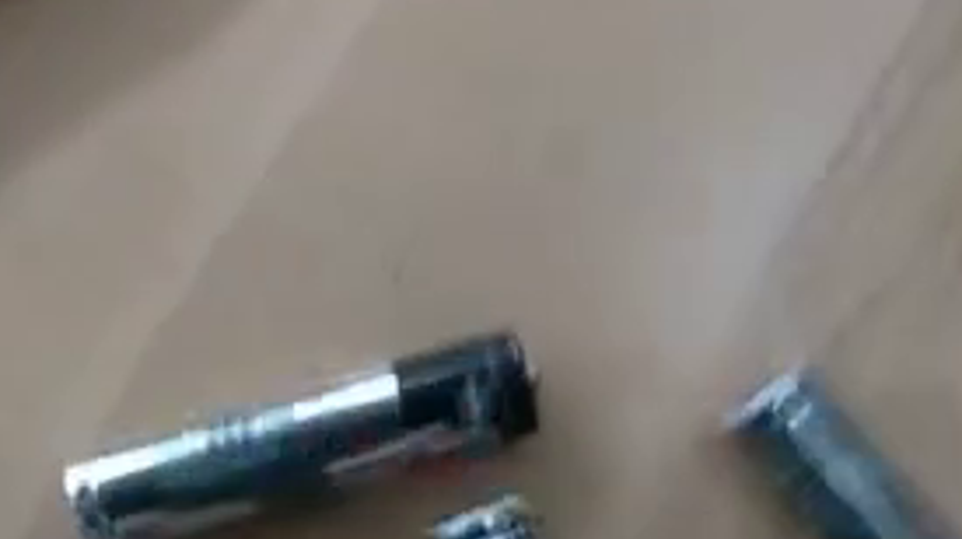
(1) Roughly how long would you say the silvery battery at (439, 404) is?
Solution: About 1.4 in, I think.
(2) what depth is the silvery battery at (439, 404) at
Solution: Estimated at 3.3 in.
